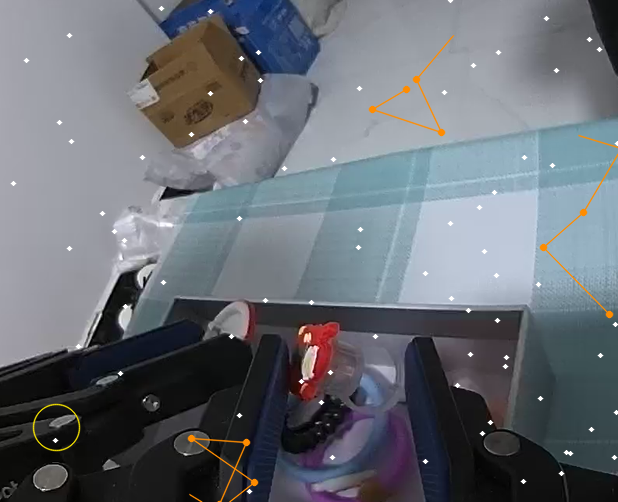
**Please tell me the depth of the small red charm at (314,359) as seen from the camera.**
11.0 centimeters

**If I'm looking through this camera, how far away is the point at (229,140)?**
112.2 centimeters

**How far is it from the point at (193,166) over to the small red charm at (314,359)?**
110.3 centimeters

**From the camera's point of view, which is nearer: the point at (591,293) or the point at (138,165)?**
the point at (591,293)

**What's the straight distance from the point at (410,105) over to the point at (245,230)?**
80.7 centimeters

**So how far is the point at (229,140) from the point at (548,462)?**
111.9 centimeters

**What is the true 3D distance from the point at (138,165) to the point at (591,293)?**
120.8 centimeters

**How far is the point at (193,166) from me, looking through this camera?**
115.0 centimeters

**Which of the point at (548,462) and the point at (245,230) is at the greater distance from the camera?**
the point at (245,230)

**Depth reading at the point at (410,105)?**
104.7 centimeters

